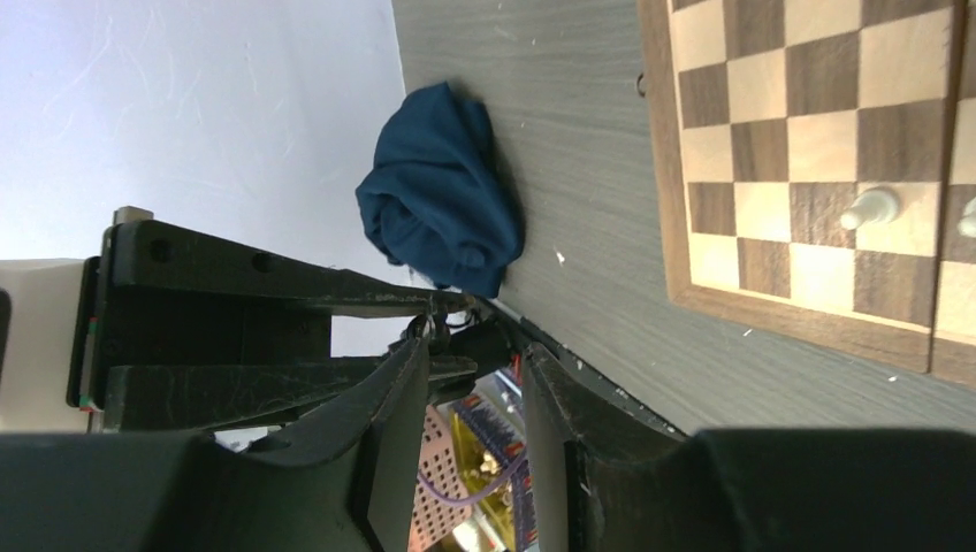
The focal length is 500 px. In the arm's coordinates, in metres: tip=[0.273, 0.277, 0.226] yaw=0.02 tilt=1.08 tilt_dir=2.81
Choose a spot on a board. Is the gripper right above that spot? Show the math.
Board: at (811, 79)
Where the gripper would land: (826, 211)
Gap right in the picture ≈ -0.025 m
Gap up in the picture ≈ 0.054 m
Picture right, in the arm's axes = (cos(yaw), sin(yaw)) = (cos(0.02), sin(0.02)) = (1.000, 0.020)
Picture up, in the arm's axes = (-sin(yaw), cos(yaw)) = (-0.020, 1.000)
Move = gap right × picture right + gap up × picture up = -0.025 × (1.000, 0.020) + 0.054 × (-0.020, 1.000) = (-0.026, 0.053) m
Goal = tip + move = (0.273, 0.277) + (-0.026, 0.053) = (0.247, 0.330) m
Length of the move = √((-0.026)² + 0.053²) = 0.059 m
Lined up (within 0.02 m)? 0.059 ≥ 0.02, so no
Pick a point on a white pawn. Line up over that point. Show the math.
White pawn: at (876, 207)
Where the gripper would land: (826, 211)
Gap right in the picture ≈ 0.020 m
Gap up in the picture ≈ 0.011 m
Picture right, in the arm's axes = (cos(yaw), sin(yaw)) = (cos(0.02), sin(0.02)) = (1.000, 0.020)
Picture up, in the arm's axes = (-sin(yaw), cos(yaw)) = (-0.020, 1.000)
Move = gap right × picture right + gap up × picture up = 0.020 × (1.000, 0.020) + 0.011 × (-0.020, 1.000) = (0.020, 0.011) m
Goal = tip + move = (0.273, 0.277) + (0.020, 0.011) = (0.293, 0.288) m
Length of the move = √(0.020² + 0.011²) = 0.023 m
Lined up to begin with (within 0.02 m)? 0.023 ≥ 0.02, so no
